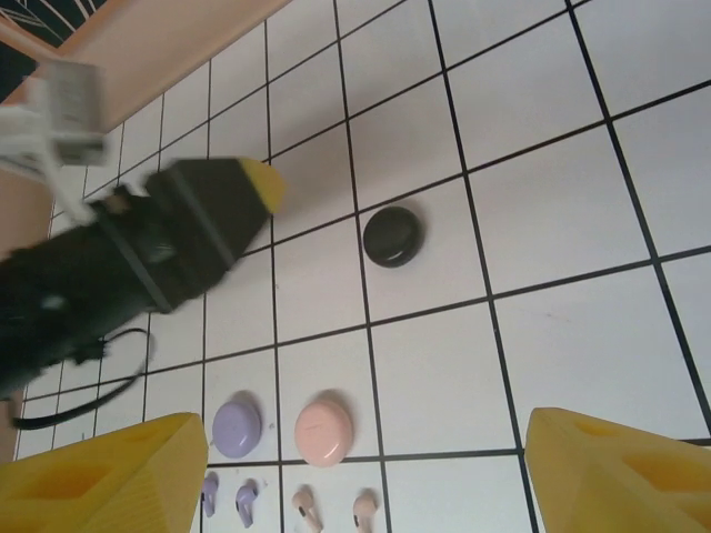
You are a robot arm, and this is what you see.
the black case seen at 392,235 width across = 49 millimetres.
measured depth of the black case seen at 392,235 = 339 millimetres.
